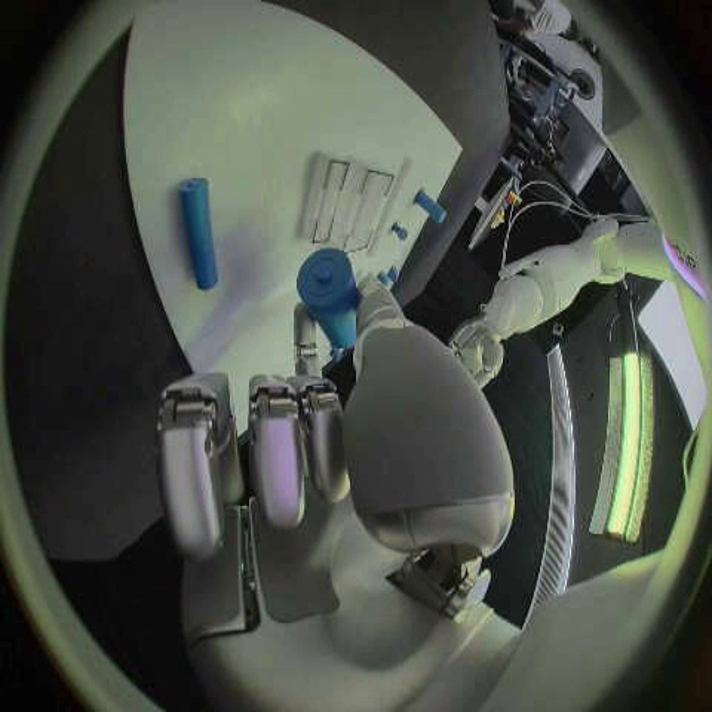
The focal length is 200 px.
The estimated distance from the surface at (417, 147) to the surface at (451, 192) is 21 centimeters.
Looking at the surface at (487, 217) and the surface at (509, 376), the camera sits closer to the surface at (487, 217).
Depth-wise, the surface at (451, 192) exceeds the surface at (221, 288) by 19 centimeters.
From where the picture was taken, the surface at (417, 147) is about 16 centimeters away.
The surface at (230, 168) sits 8 centimeters from the camera.
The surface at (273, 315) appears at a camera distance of 19 centimeters.
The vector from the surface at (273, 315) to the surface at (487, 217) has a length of 165 centimeters.
